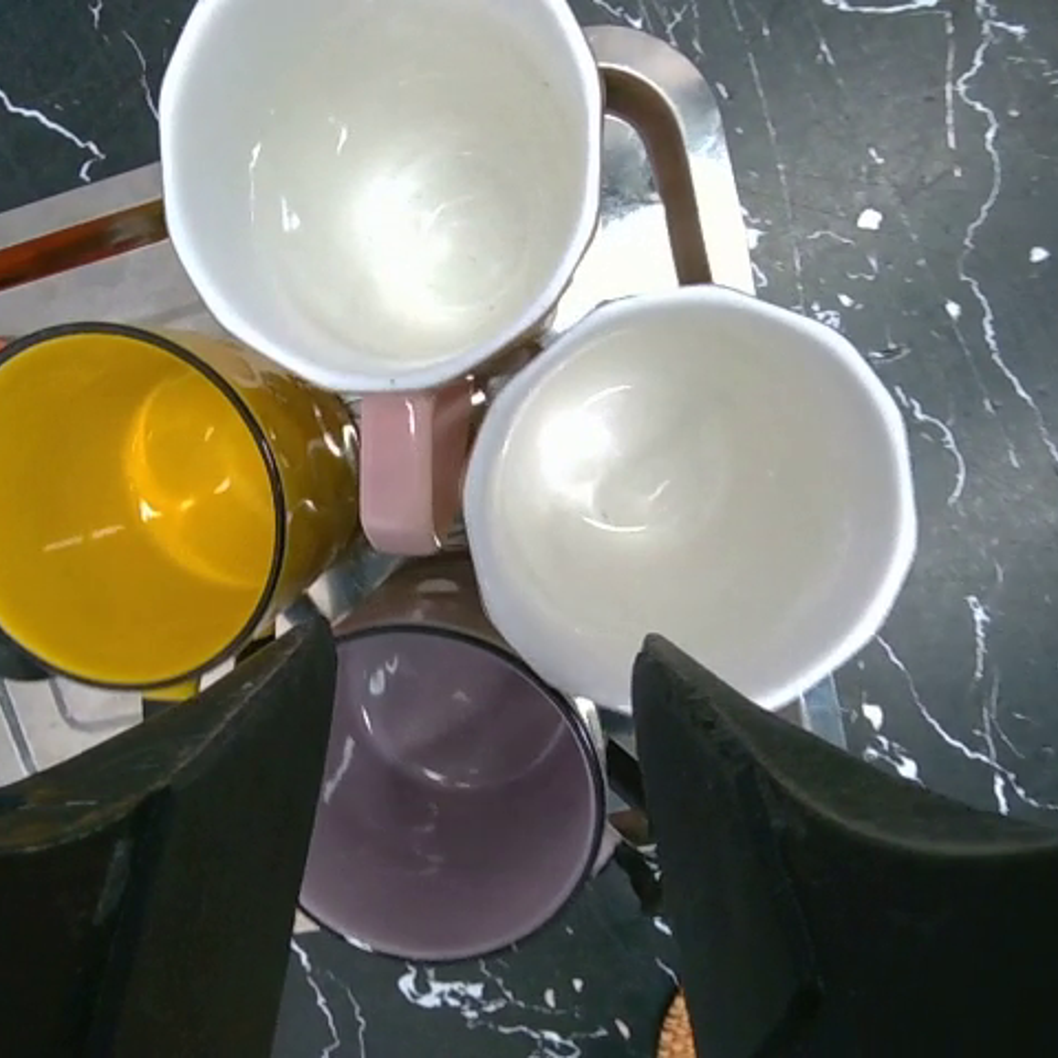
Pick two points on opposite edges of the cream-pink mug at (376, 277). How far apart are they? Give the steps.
Physical size ≈ 6.9 cm
Endpoints: (192, 277), (569, 277)
Size in the image = 569 − 192 = 377 px
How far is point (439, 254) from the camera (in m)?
0.257
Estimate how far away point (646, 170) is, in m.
0.252
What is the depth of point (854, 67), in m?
0.242
